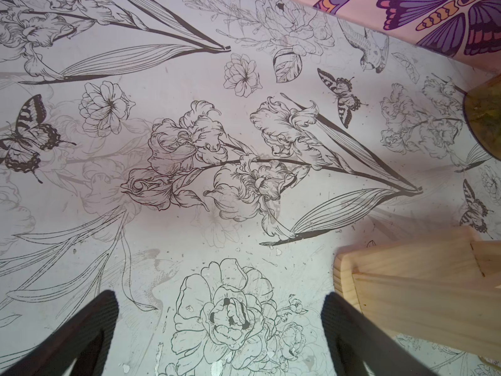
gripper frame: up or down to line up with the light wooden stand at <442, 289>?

down

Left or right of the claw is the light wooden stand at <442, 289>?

right

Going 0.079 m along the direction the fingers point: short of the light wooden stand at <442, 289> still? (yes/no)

no

